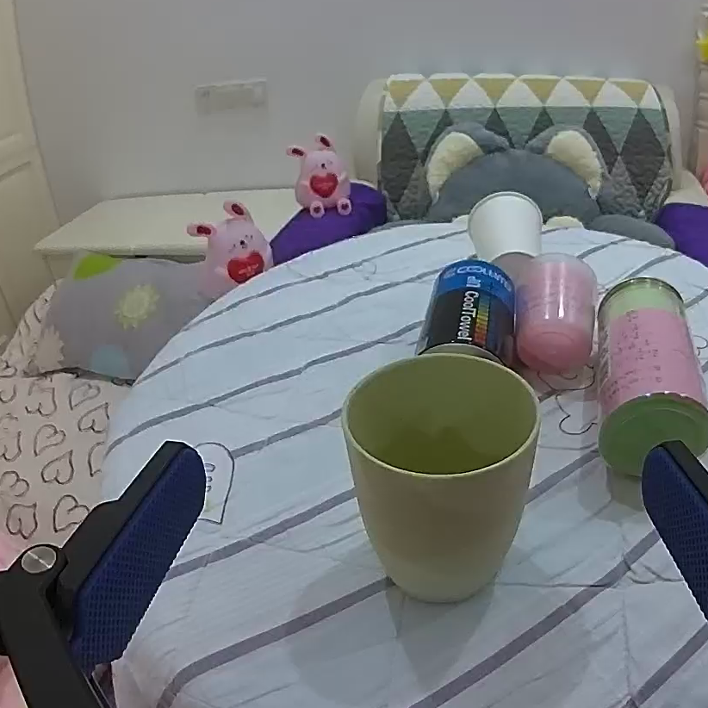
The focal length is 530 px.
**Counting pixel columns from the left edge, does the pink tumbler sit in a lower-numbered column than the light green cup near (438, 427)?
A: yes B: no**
B

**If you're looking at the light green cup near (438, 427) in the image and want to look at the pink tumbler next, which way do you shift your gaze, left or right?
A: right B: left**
A

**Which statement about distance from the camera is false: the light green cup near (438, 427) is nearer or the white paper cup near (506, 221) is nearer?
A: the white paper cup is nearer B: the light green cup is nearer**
A

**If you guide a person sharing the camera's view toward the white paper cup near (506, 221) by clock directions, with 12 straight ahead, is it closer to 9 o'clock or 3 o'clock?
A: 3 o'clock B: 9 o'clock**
A

